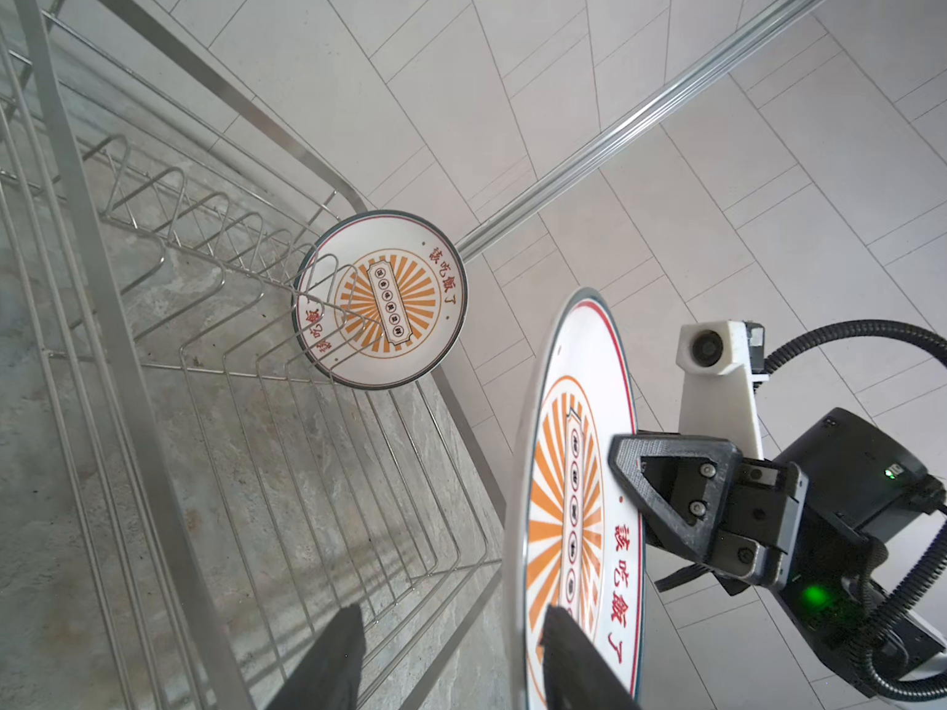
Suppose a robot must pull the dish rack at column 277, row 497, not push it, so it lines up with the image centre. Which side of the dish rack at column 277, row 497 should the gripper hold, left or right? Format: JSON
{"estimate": "right"}
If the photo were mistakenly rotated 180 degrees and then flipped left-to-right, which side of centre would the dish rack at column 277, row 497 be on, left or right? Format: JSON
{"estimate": "left"}
